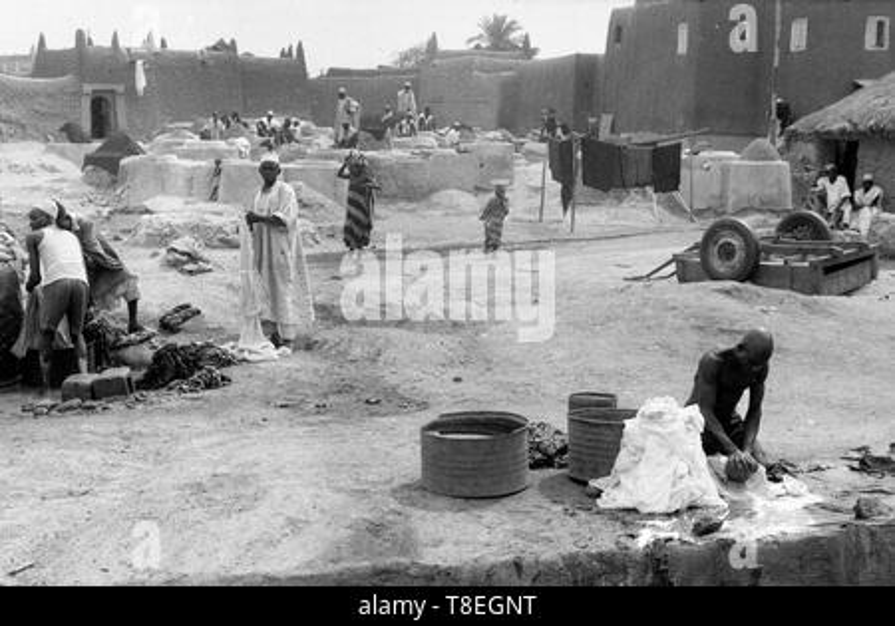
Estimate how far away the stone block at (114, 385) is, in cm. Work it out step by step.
Endpoints: (91, 384), (132, 384)
Physical size ≈ 26.9 cm
Size in the image = 132 - 91 = 41 px
Focal length ≈ 1110 px
Depth = focal length × physical size / size in the image = 1110 × 26.9 / 41 = 728.3 cm
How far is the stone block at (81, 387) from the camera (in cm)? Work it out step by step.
Endpoints: (60, 387), (93, 387)
Physical size ≈ 21.2 cm
Size in the image = 93 - 60 = 33 px
Depth = focal length × physical size / size in the image = 1110 × 21.2 / 33 = 713.1 cm
